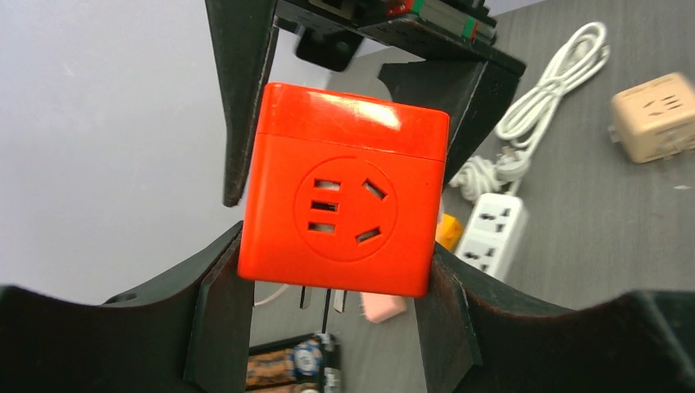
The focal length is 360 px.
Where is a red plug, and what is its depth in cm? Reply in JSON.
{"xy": [346, 179], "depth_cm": 10.5}
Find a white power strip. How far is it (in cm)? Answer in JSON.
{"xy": [486, 250], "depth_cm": 38.2}
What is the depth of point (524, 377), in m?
0.06
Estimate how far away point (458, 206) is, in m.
0.47
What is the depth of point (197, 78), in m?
0.62
